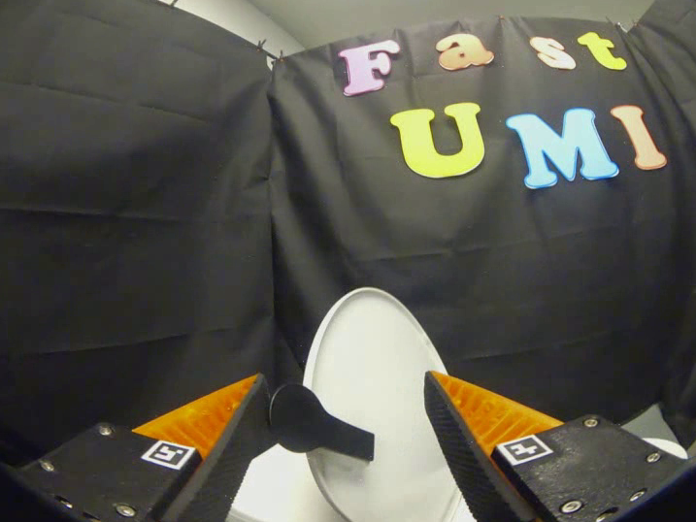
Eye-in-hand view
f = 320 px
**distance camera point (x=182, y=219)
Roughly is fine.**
Maybe 783 mm.

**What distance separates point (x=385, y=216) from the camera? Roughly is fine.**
It's 1015 mm away.

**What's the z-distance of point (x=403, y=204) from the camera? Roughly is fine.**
999 mm.

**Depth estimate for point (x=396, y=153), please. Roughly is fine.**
Around 1007 mm.

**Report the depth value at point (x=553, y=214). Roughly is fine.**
Roughly 848 mm from the viewpoint.

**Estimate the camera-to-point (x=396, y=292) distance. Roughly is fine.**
It's about 1011 mm away.

